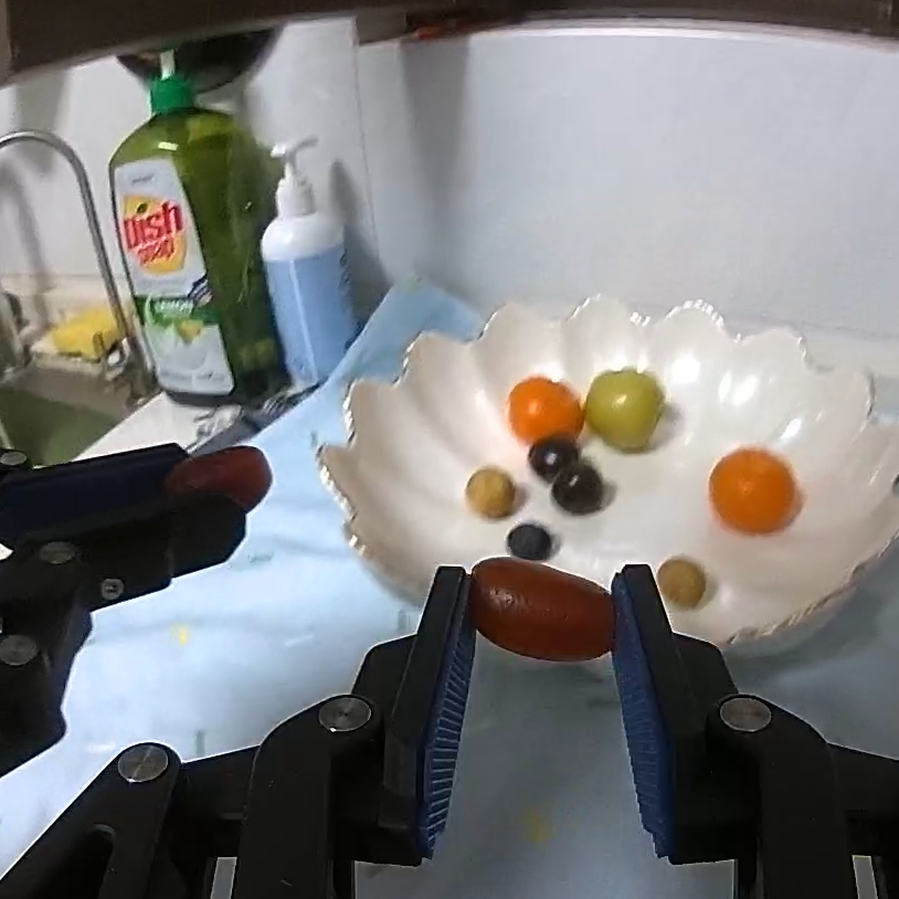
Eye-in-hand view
If a sideways scanning beam hits the green dish soap bottle at 191,181 after the yellow-green fruit at 627,401, is it travelling toward the left or right?
1. left
2. right
1
To pass between the yellow-green fruit at 627,401 and the green dish soap bottle at 191,181 without going around either, which side of the yellow-green fruit at 627,401 should the fingers skim past, left or right?
1. left
2. right
1
Which would be easier to squeeze onto a nearly full shelf, the yellow-green fruit at 627,401 or the green dish soap bottle at 191,181?
1. the green dish soap bottle
2. the yellow-green fruit
2
If y increases upward from the bottom of the image, is the y of the yellow-green fruit at 627,401 minus the y of the green dish soap bottle at 191,181 positive or negative?
1. positive
2. negative
2
Claim one says the yellow-green fruit at 627,401 is the smaller object; claim two says the green dish soap bottle at 191,181 is the smaller object. Which is wrong, claim one or claim two?
1. claim two
2. claim one
1
